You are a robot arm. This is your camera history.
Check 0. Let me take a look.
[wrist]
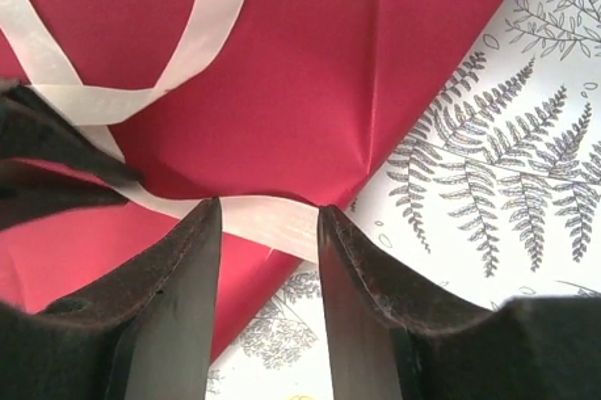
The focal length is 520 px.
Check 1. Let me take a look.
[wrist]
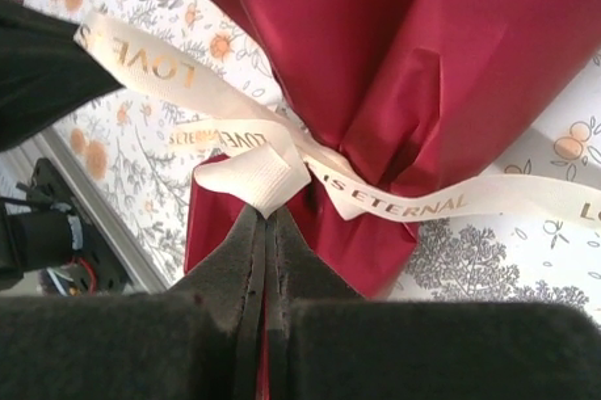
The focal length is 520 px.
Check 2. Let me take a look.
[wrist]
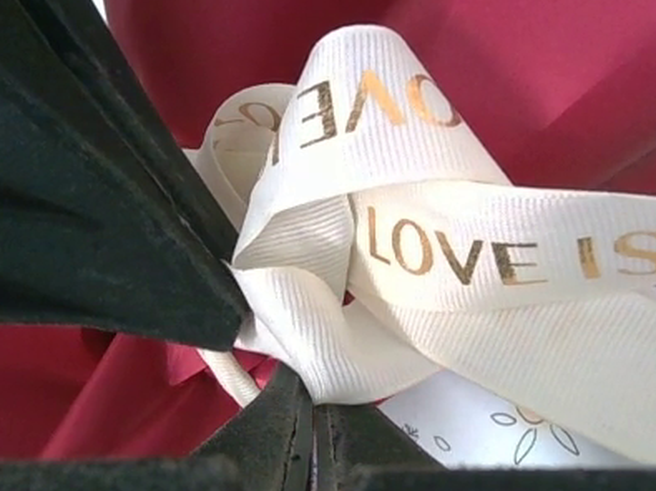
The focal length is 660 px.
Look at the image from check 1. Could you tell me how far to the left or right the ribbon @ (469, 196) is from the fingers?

10 centimeters to the right, more or less.

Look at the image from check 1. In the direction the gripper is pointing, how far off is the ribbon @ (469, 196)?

About 6 centimeters along the axis.

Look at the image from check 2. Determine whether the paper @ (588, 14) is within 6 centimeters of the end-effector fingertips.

no

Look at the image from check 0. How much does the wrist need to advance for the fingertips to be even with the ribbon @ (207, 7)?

It's 14 centimeters.

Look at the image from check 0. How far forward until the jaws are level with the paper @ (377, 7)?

About 11 centimeters, forward only.

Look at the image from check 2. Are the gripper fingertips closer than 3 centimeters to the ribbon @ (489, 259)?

no

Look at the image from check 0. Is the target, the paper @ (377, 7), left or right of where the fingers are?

Should be right.

